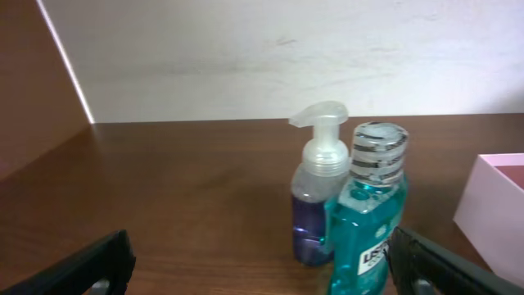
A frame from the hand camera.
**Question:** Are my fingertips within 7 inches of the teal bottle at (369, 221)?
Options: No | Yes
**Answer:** Yes

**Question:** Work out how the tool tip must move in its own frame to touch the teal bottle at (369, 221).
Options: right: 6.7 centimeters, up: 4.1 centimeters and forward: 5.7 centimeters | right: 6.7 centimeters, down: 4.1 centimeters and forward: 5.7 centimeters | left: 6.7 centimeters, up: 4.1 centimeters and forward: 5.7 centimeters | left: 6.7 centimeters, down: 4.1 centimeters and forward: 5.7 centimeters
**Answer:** right: 6.7 centimeters, down: 4.1 centimeters and forward: 5.7 centimeters

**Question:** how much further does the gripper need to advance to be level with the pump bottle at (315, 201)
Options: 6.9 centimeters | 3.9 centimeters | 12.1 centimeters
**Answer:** 12.1 centimeters

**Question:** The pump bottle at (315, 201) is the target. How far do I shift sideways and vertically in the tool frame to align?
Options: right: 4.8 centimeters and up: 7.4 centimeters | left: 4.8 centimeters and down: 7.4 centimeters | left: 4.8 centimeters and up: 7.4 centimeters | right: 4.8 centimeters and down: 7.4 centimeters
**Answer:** right: 4.8 centimeters and down: 7.4 centimeters

